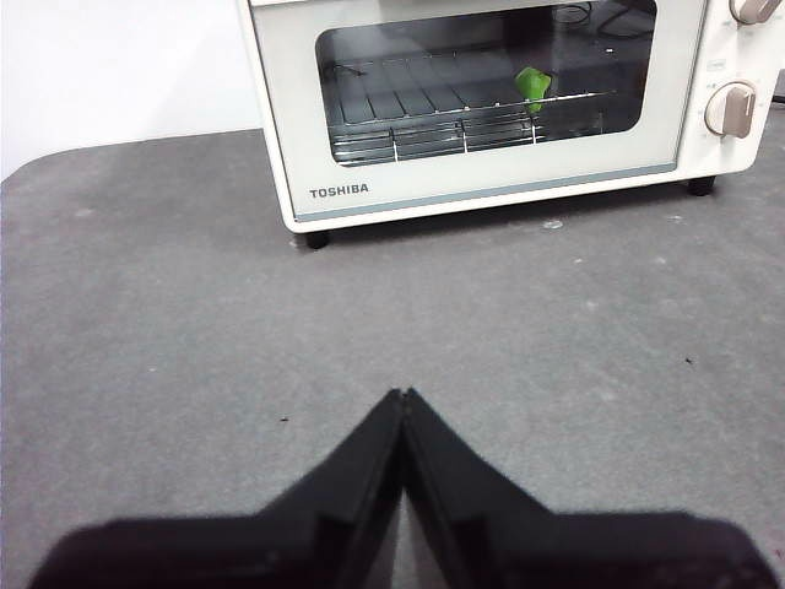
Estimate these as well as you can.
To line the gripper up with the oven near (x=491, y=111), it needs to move 6.3 centimetres right.
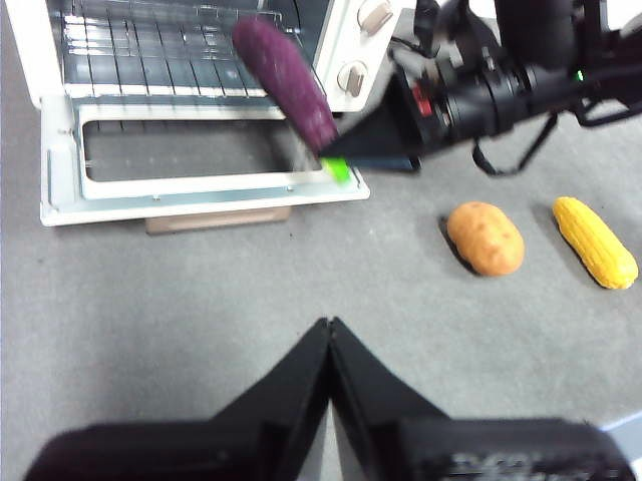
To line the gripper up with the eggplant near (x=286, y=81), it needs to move 3.5 centimetres left.
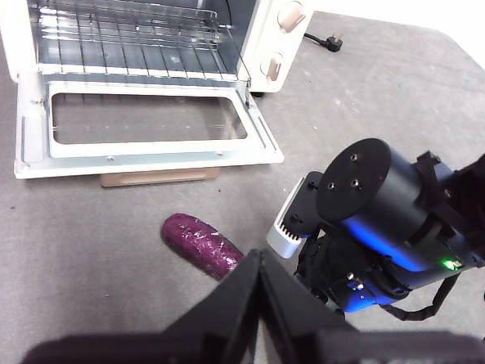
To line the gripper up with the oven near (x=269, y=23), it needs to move 1.3 centimetres right.
